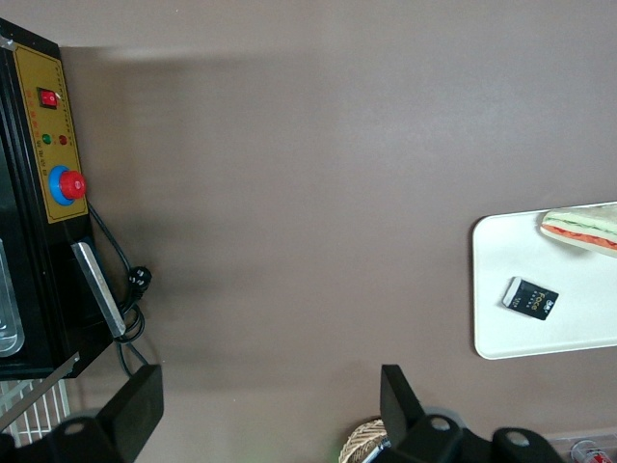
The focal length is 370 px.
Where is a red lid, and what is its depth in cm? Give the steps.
Position in the image: (71, 180)
Endpoints: (72, 171), (72, 199)
Span in pixels = 199 - 171 = 28 px
Real span ≈ 3.8 cm
Distance = focal length · real span / span in pixels = 370 · 3.8 / 28 = 50.2 cm
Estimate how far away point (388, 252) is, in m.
0.622
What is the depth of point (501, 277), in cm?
63.4
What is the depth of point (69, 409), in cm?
67.1
